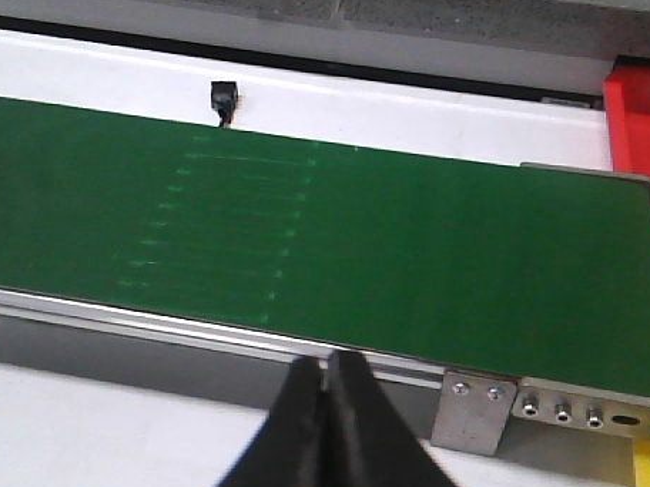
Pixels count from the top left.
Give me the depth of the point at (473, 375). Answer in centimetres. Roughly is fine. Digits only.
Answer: 32
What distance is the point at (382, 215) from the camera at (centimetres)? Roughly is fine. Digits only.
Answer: 39
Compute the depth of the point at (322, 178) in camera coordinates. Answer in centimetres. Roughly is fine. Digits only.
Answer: 41
